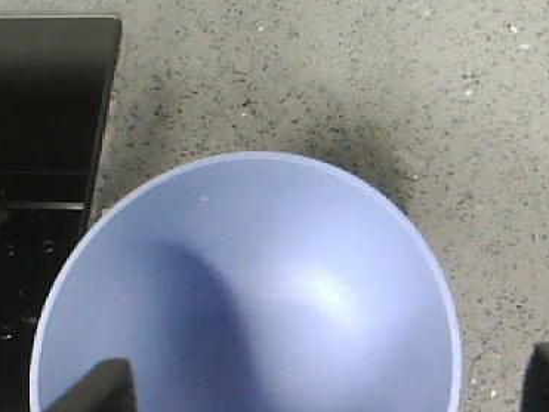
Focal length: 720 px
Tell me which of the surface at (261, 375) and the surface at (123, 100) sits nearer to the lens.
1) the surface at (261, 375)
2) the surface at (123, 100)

1) the surface at (261, 375)

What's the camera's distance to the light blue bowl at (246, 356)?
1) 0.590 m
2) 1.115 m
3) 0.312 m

3) 0.312 m

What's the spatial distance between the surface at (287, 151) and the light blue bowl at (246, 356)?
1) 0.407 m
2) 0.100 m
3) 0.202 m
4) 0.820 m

2) 0.100 m

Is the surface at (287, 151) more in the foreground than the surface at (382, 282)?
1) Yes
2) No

2) No

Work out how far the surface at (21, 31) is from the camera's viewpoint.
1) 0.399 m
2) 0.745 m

1) 0.399 m

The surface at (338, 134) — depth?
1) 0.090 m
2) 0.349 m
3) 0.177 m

2) 0.349 m

